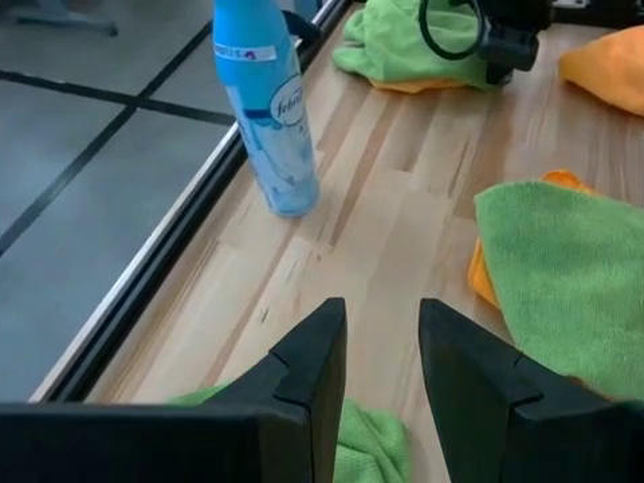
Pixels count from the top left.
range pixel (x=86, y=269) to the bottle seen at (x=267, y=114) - 145 centimetres
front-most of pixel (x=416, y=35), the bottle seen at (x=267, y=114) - the bottle seen at (x=267, y=114)
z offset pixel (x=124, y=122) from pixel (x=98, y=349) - 165 centimetres
